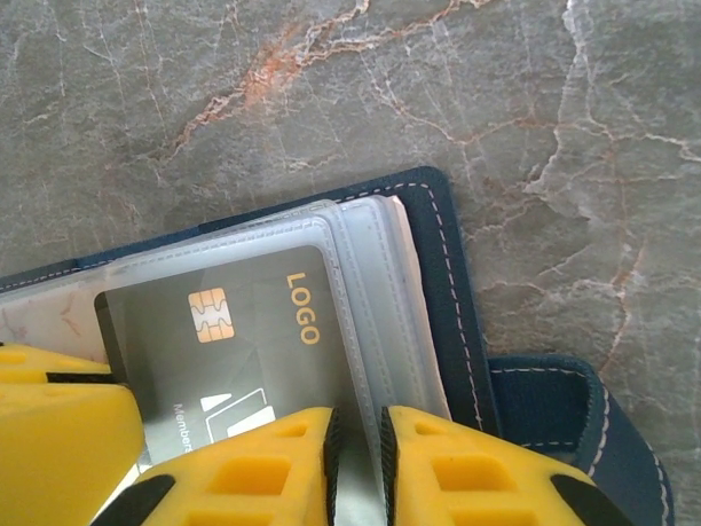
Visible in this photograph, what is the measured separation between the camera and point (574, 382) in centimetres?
8.4

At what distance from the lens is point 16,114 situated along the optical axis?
0.13 metres

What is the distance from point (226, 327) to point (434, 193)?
5.2 cm

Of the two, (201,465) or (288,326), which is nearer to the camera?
(201,465)

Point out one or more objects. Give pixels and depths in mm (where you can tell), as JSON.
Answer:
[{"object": "grey card", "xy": [229, 330], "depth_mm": 96}, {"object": "clear sleeve", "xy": [384, 296]}]

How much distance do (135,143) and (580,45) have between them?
0.339 ft

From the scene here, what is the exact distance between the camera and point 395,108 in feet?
0.30

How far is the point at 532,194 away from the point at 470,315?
2.6 centimetres

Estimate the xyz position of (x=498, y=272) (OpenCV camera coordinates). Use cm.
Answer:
(3.0, 0.2, 8.9)

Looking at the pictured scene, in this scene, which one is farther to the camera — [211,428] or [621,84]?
[211,428]

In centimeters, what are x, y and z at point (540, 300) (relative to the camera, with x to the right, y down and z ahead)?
(3.7, 0.7, 8.7)

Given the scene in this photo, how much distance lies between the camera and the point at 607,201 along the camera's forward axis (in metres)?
0.08

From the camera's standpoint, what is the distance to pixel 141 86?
0.11 meters

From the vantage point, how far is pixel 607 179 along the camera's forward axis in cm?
8.0

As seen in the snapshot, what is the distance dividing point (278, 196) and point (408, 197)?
3.1 cm

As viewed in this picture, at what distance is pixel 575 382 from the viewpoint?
0.274 feet

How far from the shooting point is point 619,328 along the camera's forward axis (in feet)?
0.27
